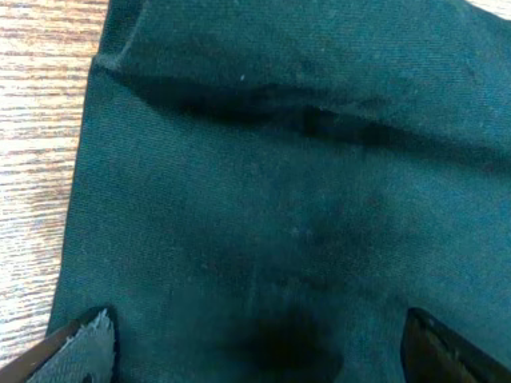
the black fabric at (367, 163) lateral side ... Right
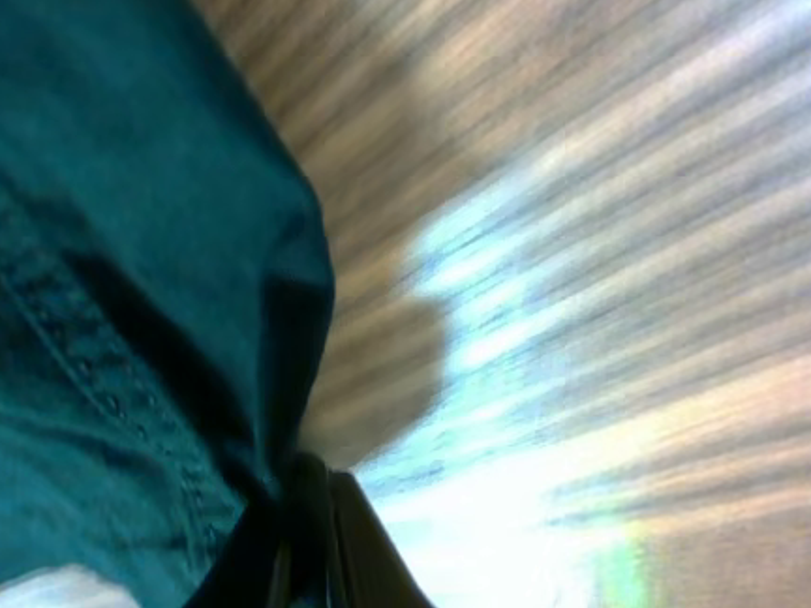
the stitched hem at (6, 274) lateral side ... Left
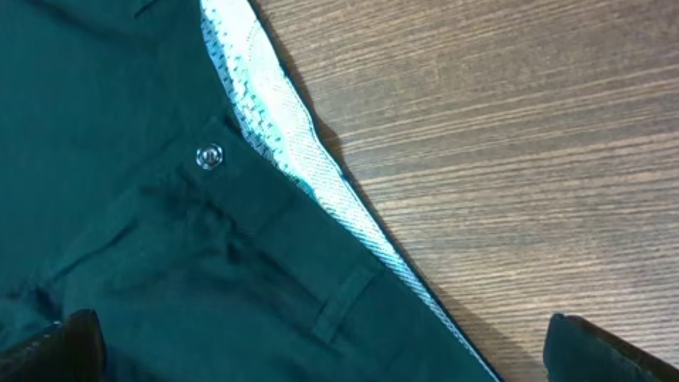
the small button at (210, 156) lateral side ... Left
